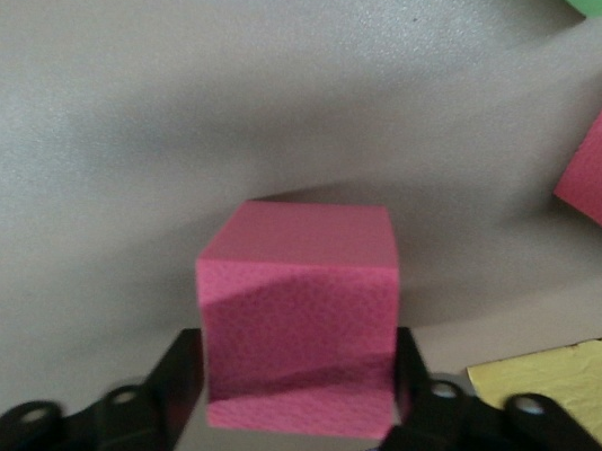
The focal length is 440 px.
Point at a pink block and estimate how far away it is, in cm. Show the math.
Position in the image: (298, 277)
Edge pixels: (202, 314), (396, 323)
Size in pixels = sqrt((396 - 202)^2 + (323 - 314)^2) = 194 px
Real size ≈ 5.7 cm
Distance from the camera = focal length * real size / size in pixels = 440 * 5.7 / 194 = 12.9 cm
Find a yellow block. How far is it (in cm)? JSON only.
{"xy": [591, 378], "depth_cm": 17.0}
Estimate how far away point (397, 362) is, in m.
0.132
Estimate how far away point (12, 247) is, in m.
0.191
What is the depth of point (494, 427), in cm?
10.3
